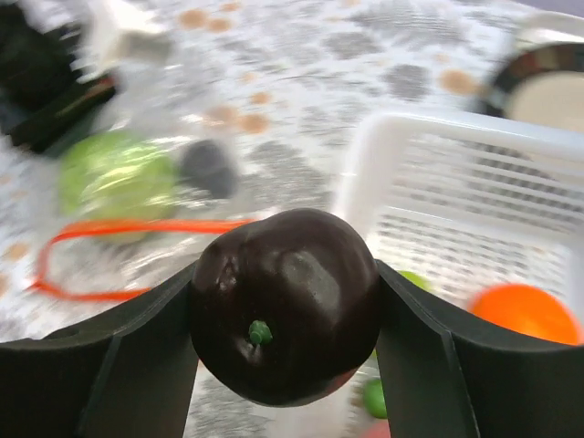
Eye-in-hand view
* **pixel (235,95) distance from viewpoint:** 0.432 meters.
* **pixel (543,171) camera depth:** 0.285 meters.
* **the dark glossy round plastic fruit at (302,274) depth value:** 0.101 meters.
